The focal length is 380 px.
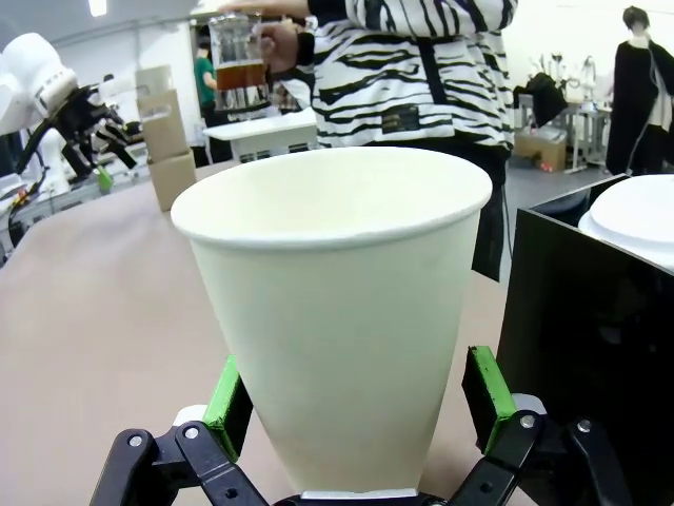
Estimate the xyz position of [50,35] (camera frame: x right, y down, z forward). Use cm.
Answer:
(-419.9, -329.8, 369.1)

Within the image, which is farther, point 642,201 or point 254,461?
point 254,461

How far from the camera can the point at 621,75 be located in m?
2.06

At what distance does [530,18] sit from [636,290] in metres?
6.10

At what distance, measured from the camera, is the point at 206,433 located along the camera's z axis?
97 mm

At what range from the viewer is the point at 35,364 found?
285 millimetres

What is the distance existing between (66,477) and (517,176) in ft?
14.44

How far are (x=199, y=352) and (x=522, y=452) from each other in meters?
0.27

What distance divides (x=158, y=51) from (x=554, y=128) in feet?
20.14

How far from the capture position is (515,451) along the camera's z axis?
0.09 m

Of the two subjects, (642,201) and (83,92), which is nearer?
(642,201)

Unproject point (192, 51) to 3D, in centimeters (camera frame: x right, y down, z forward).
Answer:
(-252.2, -364.5, 563.2)

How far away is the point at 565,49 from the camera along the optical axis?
3.99 m

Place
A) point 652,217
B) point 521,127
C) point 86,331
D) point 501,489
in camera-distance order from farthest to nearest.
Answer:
point 521,127
point 86,331
point 652,217
point 501,489

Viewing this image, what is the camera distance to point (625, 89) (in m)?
2.09

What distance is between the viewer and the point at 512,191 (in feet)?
11.03

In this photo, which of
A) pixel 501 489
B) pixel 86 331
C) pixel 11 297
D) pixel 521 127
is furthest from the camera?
pixel 521 127

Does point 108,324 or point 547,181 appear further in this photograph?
point 547,181

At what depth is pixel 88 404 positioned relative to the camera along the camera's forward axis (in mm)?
241

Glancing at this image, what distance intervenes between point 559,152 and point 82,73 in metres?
7.00

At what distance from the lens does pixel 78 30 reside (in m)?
4.06

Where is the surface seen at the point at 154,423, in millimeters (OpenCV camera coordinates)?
(-126, 112, 227)

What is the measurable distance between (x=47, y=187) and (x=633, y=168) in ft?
13.36
